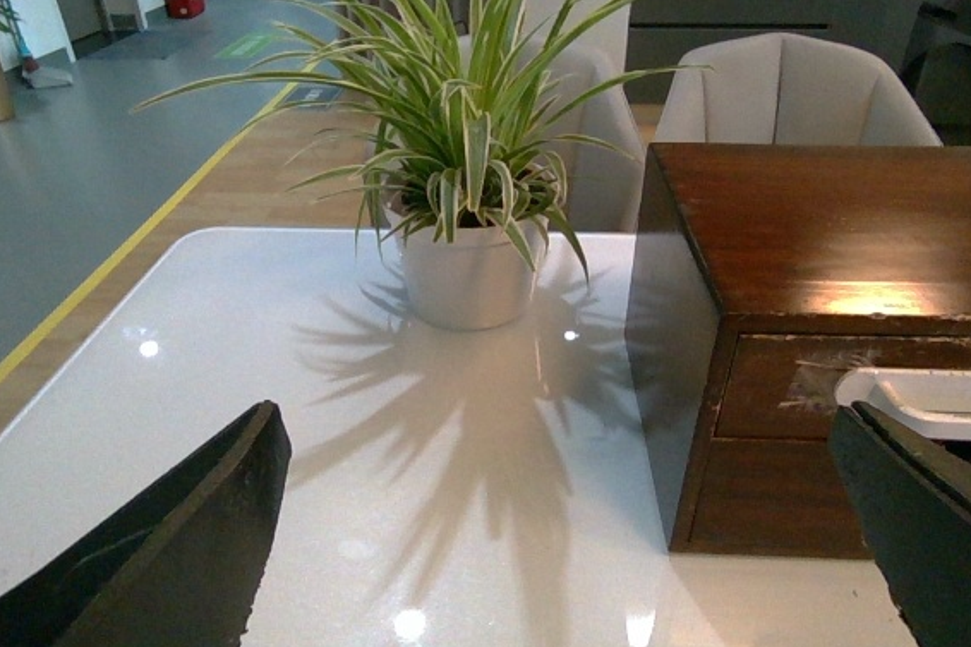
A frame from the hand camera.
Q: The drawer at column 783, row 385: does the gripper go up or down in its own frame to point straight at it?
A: Down
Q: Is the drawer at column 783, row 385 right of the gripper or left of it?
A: Right
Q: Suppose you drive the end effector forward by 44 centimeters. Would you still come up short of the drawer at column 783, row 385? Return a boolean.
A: False
